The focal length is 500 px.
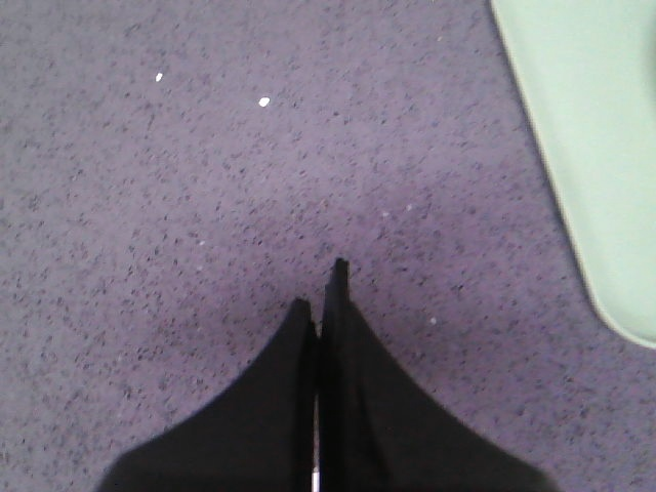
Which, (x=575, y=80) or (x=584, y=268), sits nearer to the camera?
(x=584, y=268)

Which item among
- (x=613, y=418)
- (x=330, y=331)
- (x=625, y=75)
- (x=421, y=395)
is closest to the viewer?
(x=421, y=395)

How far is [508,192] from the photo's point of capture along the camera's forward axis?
1.007ft

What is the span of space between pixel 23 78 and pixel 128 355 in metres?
0.206

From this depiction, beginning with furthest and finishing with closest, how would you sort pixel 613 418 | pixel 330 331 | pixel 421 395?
pixel 613 418, pixel 330 331, pixel 421 395

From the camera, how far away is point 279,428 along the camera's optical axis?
0.067 metres

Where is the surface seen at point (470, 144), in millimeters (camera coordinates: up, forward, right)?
(50, 317, 89)

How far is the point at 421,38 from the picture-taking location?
34.2 centimetres

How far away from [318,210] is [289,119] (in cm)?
6.6

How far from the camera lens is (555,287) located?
0.290 metres

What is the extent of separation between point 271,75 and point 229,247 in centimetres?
12.1

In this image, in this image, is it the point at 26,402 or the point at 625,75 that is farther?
the point at 625,75

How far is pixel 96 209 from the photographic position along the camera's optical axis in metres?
0.316

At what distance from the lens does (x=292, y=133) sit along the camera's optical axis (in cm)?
32.5

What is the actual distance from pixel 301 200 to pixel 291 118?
5.7 cm

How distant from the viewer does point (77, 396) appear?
0.285 m

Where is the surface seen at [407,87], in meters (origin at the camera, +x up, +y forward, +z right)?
(0.089, 0.331, 0.052)

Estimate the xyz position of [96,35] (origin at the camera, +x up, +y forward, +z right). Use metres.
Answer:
(0.131, 0.354, -0.162)

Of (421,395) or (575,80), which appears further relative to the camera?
(575,80)

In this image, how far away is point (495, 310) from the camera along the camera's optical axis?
0.942 feet

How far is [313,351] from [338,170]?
212mm

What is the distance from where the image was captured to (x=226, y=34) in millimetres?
350

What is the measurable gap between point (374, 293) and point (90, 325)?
167 mm
